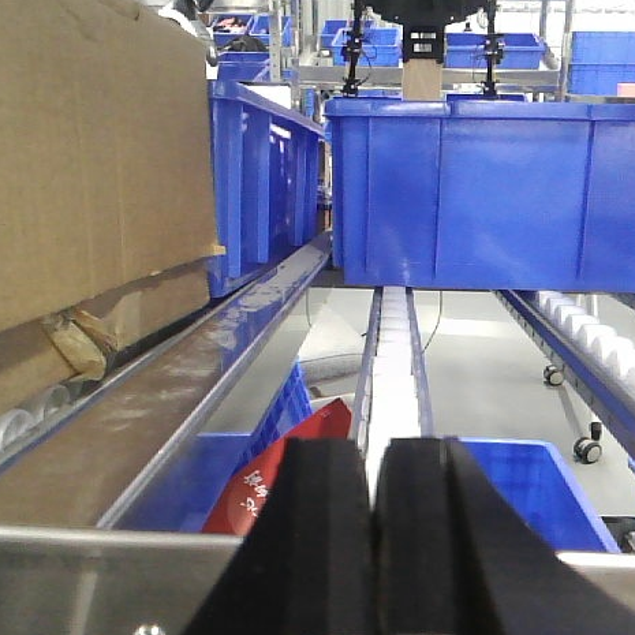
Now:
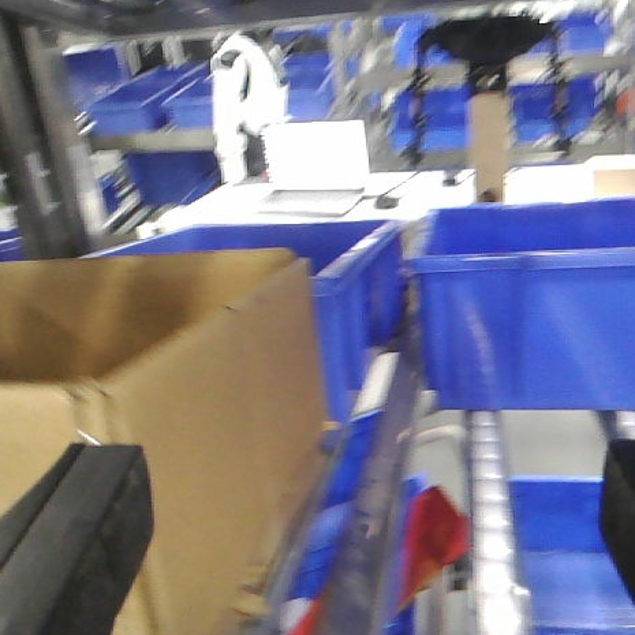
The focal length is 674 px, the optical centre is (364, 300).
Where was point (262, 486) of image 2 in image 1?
[111, 240]
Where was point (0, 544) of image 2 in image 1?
on the gripper
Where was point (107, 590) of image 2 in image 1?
on the gripper
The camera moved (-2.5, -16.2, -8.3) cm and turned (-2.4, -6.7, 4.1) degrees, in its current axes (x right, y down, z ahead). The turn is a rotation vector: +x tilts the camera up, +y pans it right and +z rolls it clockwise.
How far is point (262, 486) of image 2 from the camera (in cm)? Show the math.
In image 1: (111, 240)
Lens distortion: small
With the camera's turn undone = (111, 240) rotated by (2.4, 6.7, -4.1) degrees = (192, 229)
Disparity in y = 229 - 486 = -257 px
Pixels from centre = 229 - 300 = -71 px
Depth = (focal length * move down - pixels from centre * move ahead) / disparity = (674 * (-16.2) - (-71) * (-8.3)) / (-257) = (-10918.8 - 589.3) / (-257) = -11508.1 / (-257) = 44.8 cm
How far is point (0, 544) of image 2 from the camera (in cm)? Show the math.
In image 1: it moves with the camera, so can't triangulate
Estimated depth ~ 9.0 cm
